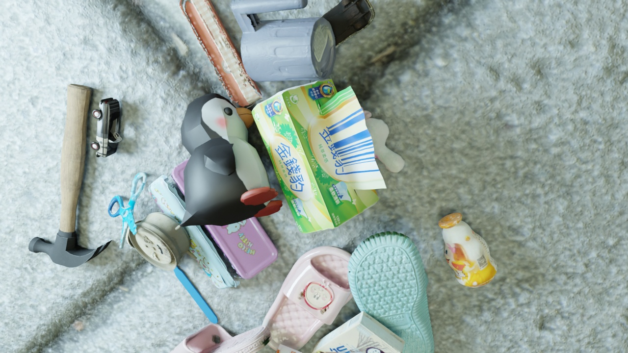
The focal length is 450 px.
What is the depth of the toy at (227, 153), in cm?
63.9
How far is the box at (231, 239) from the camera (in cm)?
71.8
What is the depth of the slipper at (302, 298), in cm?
72.6
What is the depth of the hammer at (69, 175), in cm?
74.3
